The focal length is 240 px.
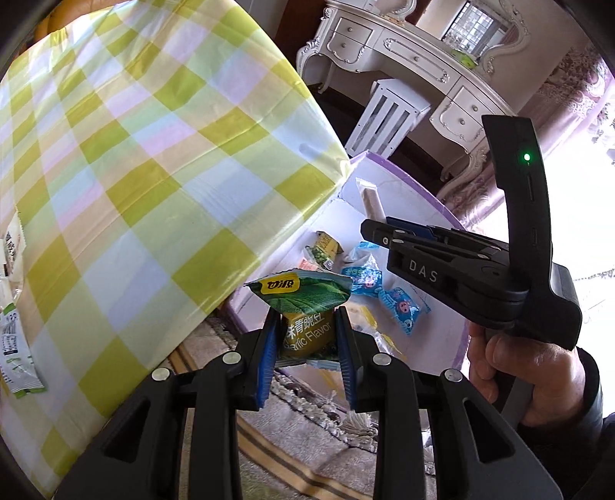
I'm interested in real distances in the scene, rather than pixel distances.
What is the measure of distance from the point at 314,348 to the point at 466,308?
74mm

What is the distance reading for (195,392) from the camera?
0.208 ft

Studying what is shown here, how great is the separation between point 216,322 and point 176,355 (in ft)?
0.156

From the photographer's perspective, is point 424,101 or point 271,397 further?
point 424,101

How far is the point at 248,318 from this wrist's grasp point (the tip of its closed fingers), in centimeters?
16.9

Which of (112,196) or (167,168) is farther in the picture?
(167,168)

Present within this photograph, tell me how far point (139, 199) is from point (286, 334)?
0.163m

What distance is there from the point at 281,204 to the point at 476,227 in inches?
49.59

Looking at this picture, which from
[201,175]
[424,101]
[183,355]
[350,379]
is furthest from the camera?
[424,101]

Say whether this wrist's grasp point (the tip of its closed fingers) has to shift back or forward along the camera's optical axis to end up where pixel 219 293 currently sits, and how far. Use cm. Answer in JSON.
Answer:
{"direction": "forward", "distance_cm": 2.3}

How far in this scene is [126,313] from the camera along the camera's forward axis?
12.1 cm

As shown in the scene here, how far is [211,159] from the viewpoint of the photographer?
0.194 metres

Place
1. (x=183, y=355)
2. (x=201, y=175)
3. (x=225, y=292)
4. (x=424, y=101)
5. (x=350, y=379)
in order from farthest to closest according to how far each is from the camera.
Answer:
(x=424, y=101) → (x=201, y=175) → (x=225, y=292) → (x=183, y=355) → (x=350, y=379)

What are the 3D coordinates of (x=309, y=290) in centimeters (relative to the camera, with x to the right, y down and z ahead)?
(0.0, 1.5, 10.6)

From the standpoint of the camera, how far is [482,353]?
0.113 metres

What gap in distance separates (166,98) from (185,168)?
135mm

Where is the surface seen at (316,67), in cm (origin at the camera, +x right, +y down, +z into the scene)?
(5.3, -131.0, 126.4)

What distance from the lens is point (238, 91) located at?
215 mm

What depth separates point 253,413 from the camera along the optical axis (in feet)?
0.352

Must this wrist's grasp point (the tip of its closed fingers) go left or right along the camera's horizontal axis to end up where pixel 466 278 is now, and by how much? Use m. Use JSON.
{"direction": "right", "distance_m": 0.071}

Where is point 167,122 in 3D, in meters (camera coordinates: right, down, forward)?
(-0.156, -0.147, 0.196)

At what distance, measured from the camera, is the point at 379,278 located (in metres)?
0.331

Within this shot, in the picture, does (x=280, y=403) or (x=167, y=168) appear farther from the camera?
(x=167, y=168)

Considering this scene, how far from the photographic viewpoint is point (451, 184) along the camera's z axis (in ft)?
3.713

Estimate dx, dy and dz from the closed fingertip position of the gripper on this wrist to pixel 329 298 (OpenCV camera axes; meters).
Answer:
(0.010, -0.016, -0.024)

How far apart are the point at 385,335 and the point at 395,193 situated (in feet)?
0.729

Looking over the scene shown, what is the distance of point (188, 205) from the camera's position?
16.9 centimetres
